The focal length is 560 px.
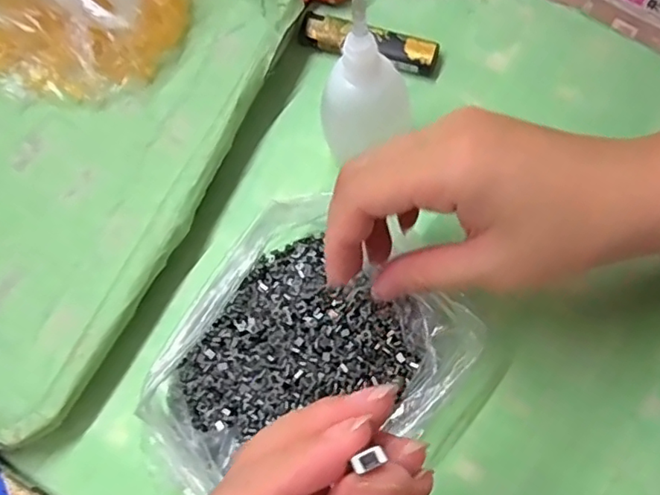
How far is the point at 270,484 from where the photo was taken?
132mm

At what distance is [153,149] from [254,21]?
0.099 metres

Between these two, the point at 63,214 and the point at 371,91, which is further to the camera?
the point at 63,214

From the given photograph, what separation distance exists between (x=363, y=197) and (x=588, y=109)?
189 mm

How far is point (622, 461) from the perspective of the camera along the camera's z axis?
0.240 m

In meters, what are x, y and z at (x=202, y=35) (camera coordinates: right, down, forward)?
(-0.071, -0.121, 0.364)

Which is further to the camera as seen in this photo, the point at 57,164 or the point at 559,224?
the point at 57,164

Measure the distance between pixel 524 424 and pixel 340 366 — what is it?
9.4cm

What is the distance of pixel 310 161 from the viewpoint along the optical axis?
32.7cm

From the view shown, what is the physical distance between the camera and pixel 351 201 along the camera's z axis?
0.209m

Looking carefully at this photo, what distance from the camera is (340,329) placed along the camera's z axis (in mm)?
272

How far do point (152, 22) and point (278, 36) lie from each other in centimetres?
7.1

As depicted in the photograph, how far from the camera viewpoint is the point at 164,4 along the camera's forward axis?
1.143ft

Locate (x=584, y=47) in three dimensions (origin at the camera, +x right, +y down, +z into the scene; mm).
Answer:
(151, -116, 334)

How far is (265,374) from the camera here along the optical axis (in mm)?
261

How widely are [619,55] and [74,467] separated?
0.367m

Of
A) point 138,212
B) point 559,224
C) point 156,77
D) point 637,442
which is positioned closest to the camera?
point 559,224

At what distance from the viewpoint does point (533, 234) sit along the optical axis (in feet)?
0.654

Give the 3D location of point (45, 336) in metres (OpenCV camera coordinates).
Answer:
(-0.140, 0.047, 0.300)

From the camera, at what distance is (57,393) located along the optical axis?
0.270 m

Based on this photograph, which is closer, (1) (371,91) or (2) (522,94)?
(1) (371,91)

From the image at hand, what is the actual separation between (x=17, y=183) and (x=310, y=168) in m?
0.159

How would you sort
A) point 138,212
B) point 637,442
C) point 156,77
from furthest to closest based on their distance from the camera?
point 156,77 → point 138,212 → point 637,442
